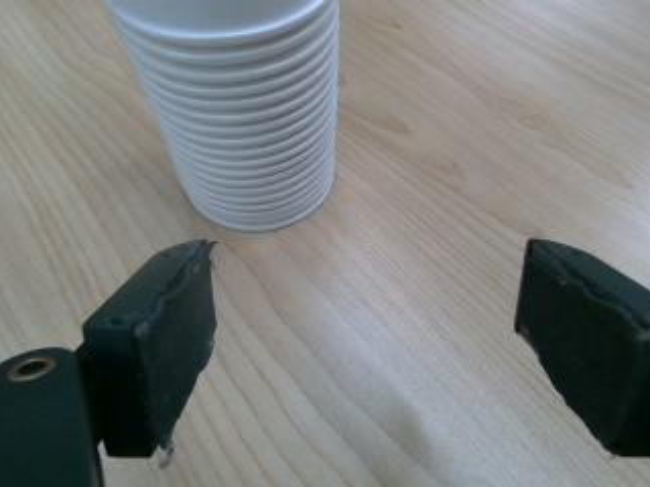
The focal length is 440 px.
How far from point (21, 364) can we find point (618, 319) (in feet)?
0.302

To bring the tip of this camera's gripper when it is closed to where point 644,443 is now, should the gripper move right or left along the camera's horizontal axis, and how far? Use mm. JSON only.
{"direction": "right", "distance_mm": 42}

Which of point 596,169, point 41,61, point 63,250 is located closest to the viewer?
point 63,250

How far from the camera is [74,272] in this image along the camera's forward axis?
7.30 inches

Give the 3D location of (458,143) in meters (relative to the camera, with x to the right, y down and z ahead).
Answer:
(0.068, -0.052, 0.225)

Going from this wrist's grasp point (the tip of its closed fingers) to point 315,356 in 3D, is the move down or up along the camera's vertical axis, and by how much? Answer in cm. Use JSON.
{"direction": "down", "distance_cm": 3.4}

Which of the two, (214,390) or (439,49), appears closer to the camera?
(214,390)

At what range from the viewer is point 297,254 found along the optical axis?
190mm

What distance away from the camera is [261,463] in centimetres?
14.7

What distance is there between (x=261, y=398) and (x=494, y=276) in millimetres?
107

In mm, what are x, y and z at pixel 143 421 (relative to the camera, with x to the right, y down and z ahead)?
(-28, 28, 69)

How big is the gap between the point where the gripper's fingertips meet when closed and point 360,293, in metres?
0.070

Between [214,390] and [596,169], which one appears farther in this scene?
[596,169]

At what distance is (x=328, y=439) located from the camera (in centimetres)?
15.1

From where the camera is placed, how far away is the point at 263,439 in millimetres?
151

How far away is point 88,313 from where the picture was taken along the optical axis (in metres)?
0.176

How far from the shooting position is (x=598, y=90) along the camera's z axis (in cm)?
24.8

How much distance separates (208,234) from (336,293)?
0.207 ft

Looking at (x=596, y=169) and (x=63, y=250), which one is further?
(x=596, y=169)

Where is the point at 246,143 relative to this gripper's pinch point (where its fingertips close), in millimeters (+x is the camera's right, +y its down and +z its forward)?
(-37, -43, 41)

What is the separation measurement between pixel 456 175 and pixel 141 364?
7.13 inches

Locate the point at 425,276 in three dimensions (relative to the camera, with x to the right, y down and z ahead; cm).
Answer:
(4.2, 1.4, 18.5)

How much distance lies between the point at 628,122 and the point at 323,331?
0.202 metres

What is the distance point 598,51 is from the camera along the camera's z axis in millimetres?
266

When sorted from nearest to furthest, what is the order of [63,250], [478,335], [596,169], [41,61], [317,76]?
[317,76] < [478,335] < [63,250] < [596,169] < [41,61]

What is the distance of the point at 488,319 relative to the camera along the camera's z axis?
6.89 inches

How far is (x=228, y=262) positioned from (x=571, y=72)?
22.6 centimetres
